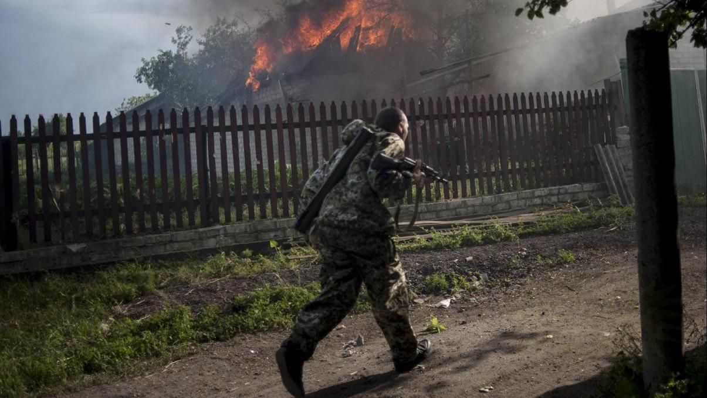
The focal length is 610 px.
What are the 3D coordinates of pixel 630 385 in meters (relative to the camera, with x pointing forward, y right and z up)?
(2.96, 1.34, -0.90)

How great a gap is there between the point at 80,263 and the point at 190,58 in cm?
2687

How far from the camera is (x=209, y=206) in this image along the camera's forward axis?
8898mm

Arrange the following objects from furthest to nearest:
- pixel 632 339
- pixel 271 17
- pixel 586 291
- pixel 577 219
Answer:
pixel 271 17 → pixel 577 219 → pixel 586 291 → pixel 632 339

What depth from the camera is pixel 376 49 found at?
21.1 m

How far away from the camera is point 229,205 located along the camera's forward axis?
8.95m

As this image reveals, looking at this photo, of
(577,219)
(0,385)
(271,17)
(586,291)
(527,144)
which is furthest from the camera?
(271,17)

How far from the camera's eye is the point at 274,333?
570cm

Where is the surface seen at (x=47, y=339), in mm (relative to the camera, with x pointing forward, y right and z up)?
(5398, -2708, -1242)

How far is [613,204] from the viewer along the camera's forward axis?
34.5 ft

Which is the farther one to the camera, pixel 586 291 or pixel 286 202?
pixel 286 202

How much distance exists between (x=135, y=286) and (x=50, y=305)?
87 cm

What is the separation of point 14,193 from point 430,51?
1738 cm

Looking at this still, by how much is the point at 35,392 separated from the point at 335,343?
7.79 feet

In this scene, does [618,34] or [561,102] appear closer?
[561,102]

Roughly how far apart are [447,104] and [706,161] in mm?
8036

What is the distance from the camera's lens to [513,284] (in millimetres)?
6586

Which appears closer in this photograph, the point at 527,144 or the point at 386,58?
the point at 527,144

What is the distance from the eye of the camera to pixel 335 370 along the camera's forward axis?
15.1 ft

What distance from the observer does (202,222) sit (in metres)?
8.88

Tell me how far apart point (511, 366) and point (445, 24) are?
19974 millimetres

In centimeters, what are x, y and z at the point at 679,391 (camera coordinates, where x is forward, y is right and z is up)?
(258, 138, -81)

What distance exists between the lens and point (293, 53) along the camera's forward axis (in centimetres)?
2053
